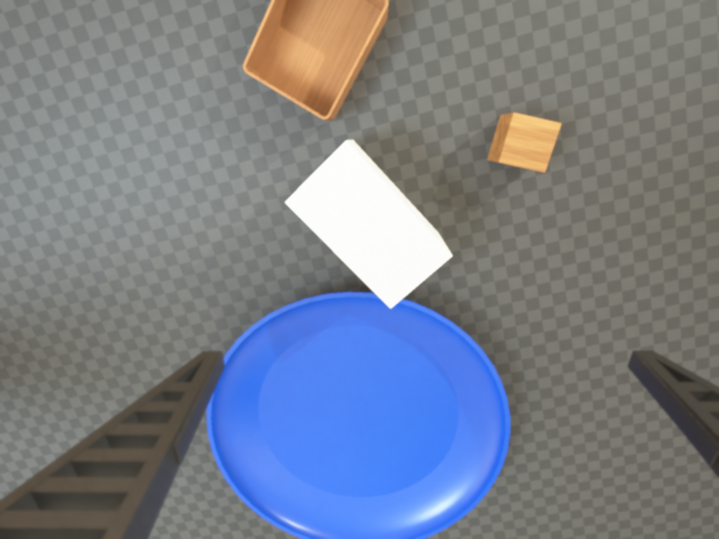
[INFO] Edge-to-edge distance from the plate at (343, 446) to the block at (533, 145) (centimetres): 11.4
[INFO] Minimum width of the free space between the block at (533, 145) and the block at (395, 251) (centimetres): 6.1
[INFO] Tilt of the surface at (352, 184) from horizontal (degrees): 0
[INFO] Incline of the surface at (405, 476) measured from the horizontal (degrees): 0
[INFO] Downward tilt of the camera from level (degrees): 73
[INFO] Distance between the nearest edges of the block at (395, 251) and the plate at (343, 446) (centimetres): 0.6
